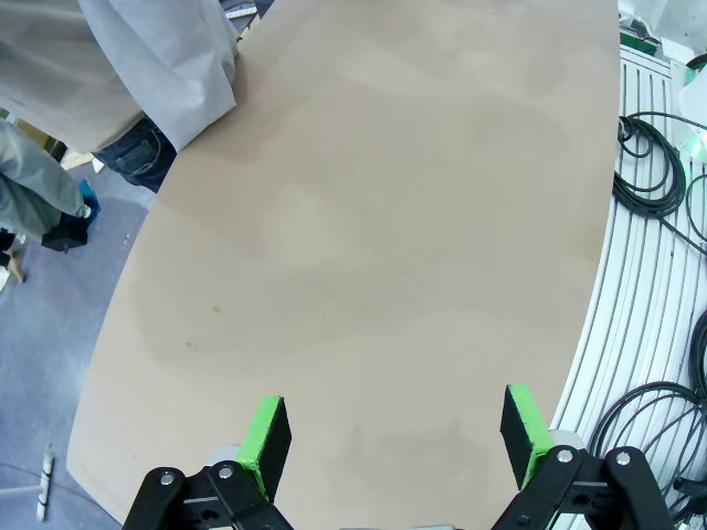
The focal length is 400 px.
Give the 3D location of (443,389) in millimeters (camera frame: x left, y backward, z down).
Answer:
(-95, -393, 123)

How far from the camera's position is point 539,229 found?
40.9cm

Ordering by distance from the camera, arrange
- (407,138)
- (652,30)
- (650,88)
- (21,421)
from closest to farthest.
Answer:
(407,138) → (650,88) → (652,30) → (21,421)

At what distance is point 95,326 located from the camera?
5.088 feet

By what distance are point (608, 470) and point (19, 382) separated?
8.286ft

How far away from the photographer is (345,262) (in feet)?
1.48

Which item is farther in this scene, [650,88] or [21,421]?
[21,421]

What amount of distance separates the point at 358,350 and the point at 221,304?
0.592 feet

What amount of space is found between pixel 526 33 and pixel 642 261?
38.4cm

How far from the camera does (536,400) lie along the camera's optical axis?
36.7 cm

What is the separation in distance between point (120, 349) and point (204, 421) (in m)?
0.17

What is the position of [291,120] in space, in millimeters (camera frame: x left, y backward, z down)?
(83, -519, -205)

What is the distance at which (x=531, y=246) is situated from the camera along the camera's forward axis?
1.335ft

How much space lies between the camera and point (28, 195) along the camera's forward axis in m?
1.48

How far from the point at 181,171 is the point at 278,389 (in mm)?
345

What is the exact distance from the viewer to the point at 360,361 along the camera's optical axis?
0.42 meters

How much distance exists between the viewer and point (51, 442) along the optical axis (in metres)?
1.46

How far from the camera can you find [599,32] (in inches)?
17.67

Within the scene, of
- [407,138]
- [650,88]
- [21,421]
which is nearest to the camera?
[407,138]

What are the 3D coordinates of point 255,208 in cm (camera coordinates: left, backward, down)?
(12.2, -49.6, -7.9)

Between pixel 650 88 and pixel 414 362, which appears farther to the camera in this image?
pixel 650 88

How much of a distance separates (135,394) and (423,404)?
1.243ft

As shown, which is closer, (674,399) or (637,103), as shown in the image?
(674,399)
